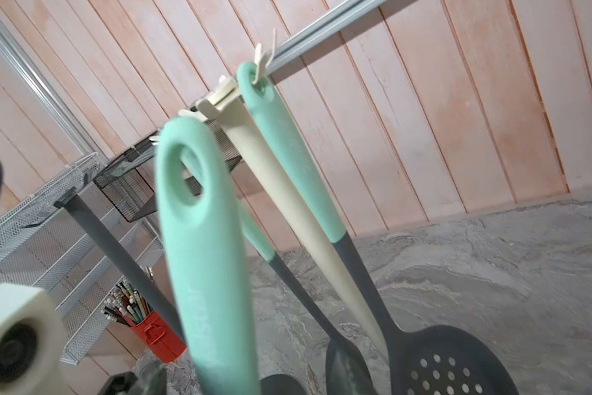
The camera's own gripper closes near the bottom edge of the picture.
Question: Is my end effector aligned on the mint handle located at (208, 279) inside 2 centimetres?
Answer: no

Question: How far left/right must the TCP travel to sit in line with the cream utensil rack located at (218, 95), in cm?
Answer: 2.3 centimetres to the left

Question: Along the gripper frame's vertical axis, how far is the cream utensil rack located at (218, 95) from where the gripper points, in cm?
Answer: 4.0 centimetres up

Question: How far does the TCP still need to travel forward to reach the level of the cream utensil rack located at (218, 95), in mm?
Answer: 146 millimetres

